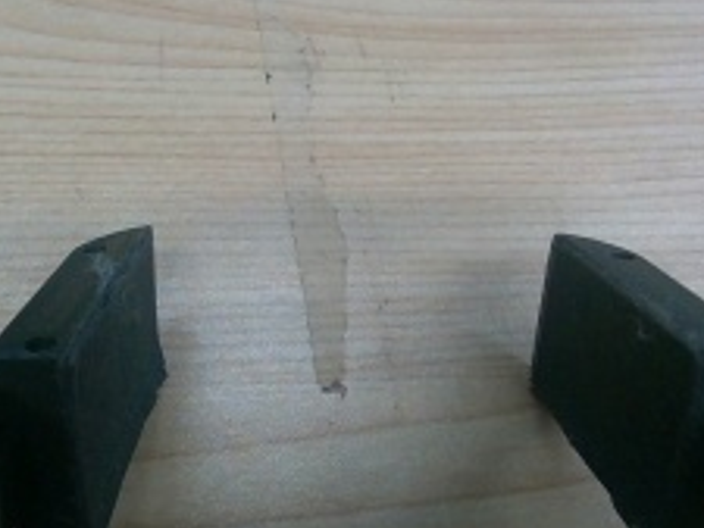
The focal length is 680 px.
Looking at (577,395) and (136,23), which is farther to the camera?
(136,23)

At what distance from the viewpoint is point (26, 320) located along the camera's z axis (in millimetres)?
68

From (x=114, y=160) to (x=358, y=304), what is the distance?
0.176ft

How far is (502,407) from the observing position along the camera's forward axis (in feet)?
0.36

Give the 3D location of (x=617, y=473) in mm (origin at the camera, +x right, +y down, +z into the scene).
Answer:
(30, 24, 79)

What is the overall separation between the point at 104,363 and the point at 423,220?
6.8cm

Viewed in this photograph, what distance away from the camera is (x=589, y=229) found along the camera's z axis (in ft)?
0.41

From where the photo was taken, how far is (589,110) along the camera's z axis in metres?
0.14

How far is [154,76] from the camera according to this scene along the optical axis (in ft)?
0.44

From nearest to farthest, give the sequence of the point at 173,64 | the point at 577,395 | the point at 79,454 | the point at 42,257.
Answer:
the point at 79,454
the point at 577,395
the point at 42,257
the point at 173,64

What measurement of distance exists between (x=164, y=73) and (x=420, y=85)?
5.2 centimetres

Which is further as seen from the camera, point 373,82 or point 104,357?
point 373,82

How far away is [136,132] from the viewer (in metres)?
0.13

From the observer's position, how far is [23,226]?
11.6 centimetres

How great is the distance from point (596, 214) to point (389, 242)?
0.04 m

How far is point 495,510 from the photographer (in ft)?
0.33

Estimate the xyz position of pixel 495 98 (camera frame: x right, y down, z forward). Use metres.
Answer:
(0.028, -0.033, 0.139)

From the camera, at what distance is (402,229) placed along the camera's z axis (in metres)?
0.12

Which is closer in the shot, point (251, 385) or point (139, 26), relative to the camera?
point (251, 385)

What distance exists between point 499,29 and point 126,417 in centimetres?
11.4

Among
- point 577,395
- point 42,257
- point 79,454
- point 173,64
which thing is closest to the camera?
point 79,454

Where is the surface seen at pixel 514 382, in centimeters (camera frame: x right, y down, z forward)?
(2.6, 1.9, 11.1)
